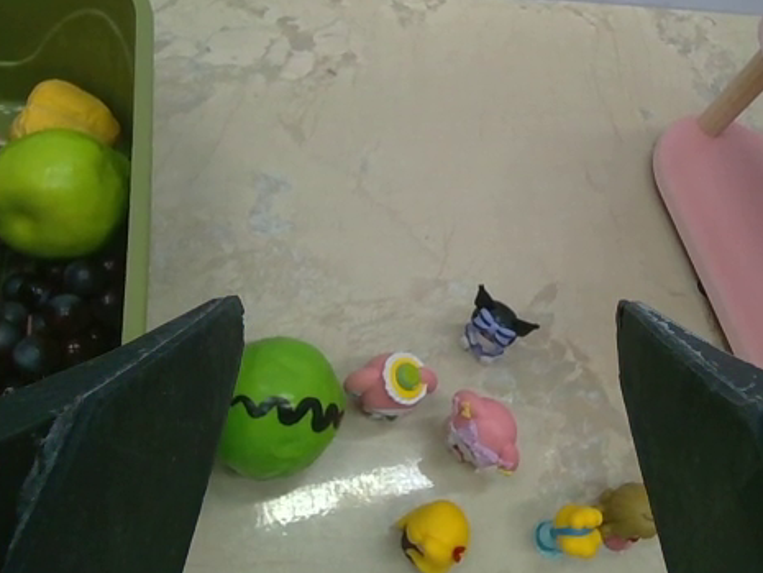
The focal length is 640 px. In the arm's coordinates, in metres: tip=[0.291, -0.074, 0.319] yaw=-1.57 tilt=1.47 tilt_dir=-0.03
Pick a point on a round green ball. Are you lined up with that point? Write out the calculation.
Round green ball: at (284, 371)
Where the gripper would land if lowered vertically: (298, 528)
Error right in the picture ≈ -0.025 m
Error up in the picture ≈ 0.067 m
Picture right, in the arm's axes = (cos(yaw), sin(yaw)) = (cos(-1.57), sin(-1.57)) = (0.001, -1.000)
Picture up, in the arm's axes = (-sin(yaw), cos(yaw)) = (1.000, 0.001)
Move = error right × picture right + error up × picture up = -0.025 × (0.001, -1.000) + 0.067 × (1.000, 0.001) = (0.067, 0.025) m
Target = tip + move = (0.291, -0.074) + (0.067, 0.025) = (0.358, -0.049) m
Length of the move = √(0.067² + 0.025²) = 0.072 m
Lined up (within 0.02 m)? 0.072 ≥ 0.02, so no
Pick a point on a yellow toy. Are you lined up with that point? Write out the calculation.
Yellow toy: at (435, 529)
Where the gripper would land if lowered vertically: (298, 528)
Error right in the picture ≈ 0.072 m
Error up in the picture ≈ -0.006 m
Picture right, in the arm's axes = (cos(yaw), sin(yaw)) = (cos(-1.57), sin(-1.57)) = (0.001, -1.000)
Picture up, in the arm's axes = (-sin(yaw), cos(yaw)) = (1.000, 0.001)
Move = error right × picture right + error up × picture up = 0.072 × (0.001, -1.000) + (-0.006) × (1.000, 0.001) = (-0.006, -0.072) m
Target = tip + move = (0.291, -0.074) + (-0.006, -0.072) = (0.285, -0.146) m
Length of the move = √((-0.006)² + (-0.072)²) = 0.072 m
Lined up (within 0.02 m)? 0.072 ≥ 0.02, so no
